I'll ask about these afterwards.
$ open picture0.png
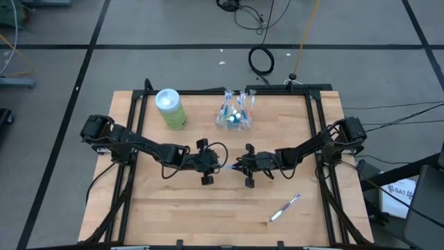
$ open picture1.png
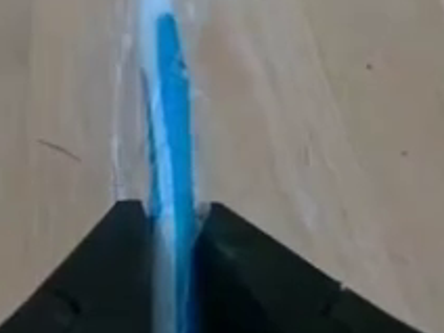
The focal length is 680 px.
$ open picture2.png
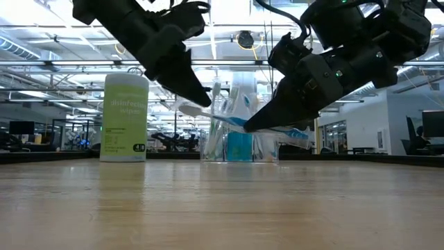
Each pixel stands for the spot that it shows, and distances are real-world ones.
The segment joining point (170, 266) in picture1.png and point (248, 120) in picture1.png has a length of 11.2 cm.
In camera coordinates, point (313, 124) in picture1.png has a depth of 20.7 cm.
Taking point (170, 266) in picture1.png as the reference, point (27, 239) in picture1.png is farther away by 7.6 cm.
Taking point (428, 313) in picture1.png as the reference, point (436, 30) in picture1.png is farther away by 6.1 cm.
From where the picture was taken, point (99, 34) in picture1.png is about 22.2 cm away.
